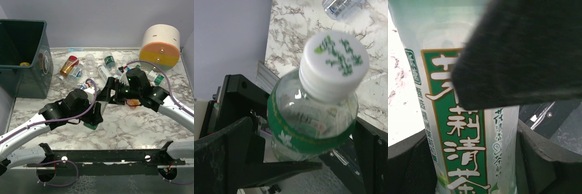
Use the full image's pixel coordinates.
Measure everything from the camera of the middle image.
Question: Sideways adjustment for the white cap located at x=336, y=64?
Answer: 0.7 inches right

